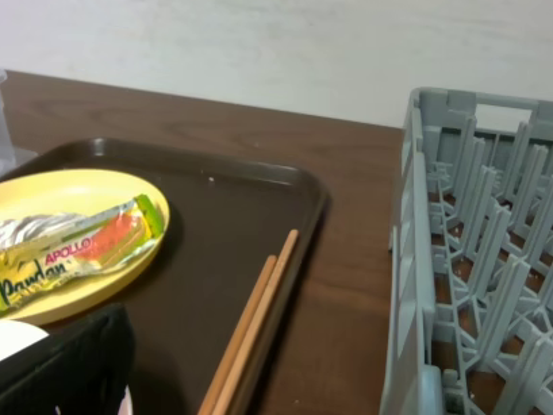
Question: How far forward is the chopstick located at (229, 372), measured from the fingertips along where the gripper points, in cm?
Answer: 11.9 centimeters or so.

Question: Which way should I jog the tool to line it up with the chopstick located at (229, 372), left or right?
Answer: Left, judging by the image.

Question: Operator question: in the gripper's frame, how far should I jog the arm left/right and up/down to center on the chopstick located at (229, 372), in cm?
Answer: Move the gripper 6.8 centimeters left and 14.3 centimeters down.

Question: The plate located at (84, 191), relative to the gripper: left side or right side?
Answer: Left, that's it.

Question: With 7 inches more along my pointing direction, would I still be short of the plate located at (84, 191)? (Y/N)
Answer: Y.

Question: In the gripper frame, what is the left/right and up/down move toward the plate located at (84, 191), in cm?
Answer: To center the plate located at (84, 191) on the tool axis, the gripper moves 23.7 centimeters left and 10.4 centimeters down.

